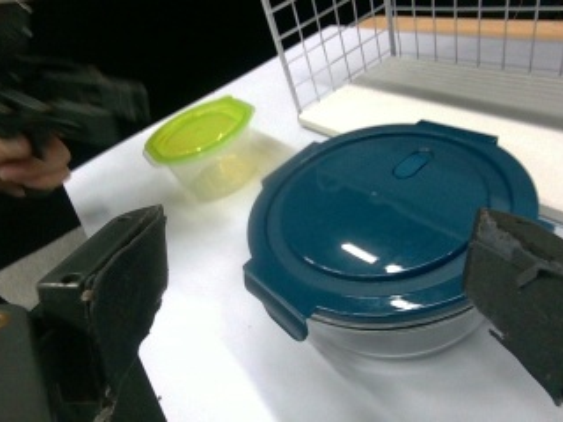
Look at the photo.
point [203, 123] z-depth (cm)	36.8
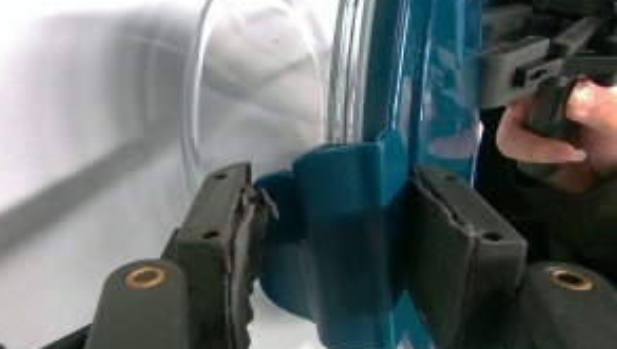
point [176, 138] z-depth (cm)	17.2
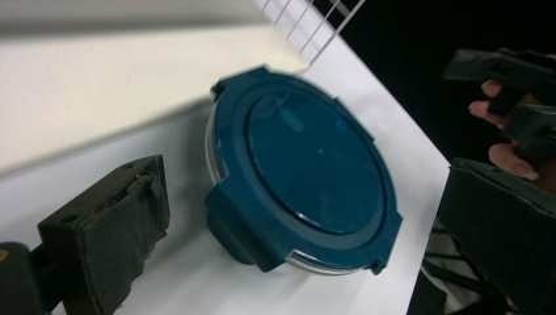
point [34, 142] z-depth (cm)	15.2
